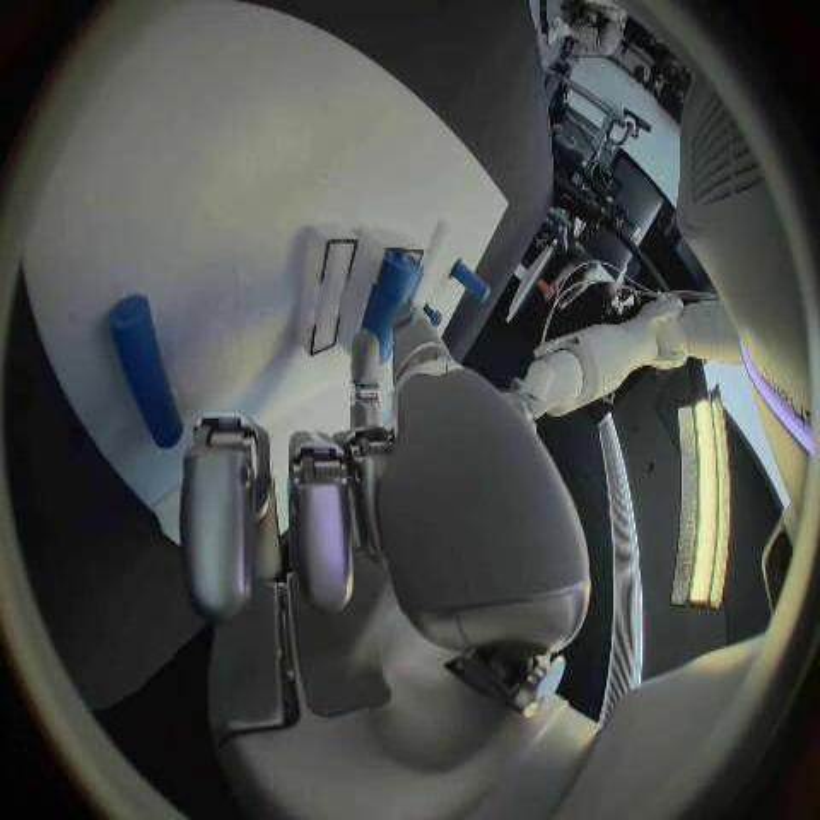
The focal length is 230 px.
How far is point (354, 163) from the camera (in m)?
0.08
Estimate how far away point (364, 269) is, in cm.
11.2
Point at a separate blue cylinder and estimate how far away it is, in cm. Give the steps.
Location: (400, 277)
Edge pixels: (369, 296), (401, 309)
Apparent size = sqrt((401 - 369)^2 + (309 - 296)^2) = 35 px
Real size: about 1.9 cm
Depth = focal length * real size / apparent size = 230 * 1.9 / 35 = 12.5 cm
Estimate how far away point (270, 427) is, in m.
0.14
